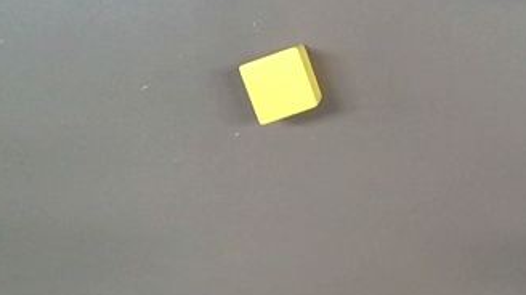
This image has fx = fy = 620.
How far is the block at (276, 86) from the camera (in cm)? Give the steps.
True span: about 5.6 cm
Opposite edges: (247, 97), (315, 73)
Span in the image = sqrt((315 - 247)^2 + (97 - 73)^2) = 72 px
Distance = focal length * true span / span in the image = 620 * 5.6 / 72 = 48.2 cm
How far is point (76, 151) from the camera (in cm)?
55.1
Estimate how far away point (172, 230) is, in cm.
56.3
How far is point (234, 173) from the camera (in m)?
0.547
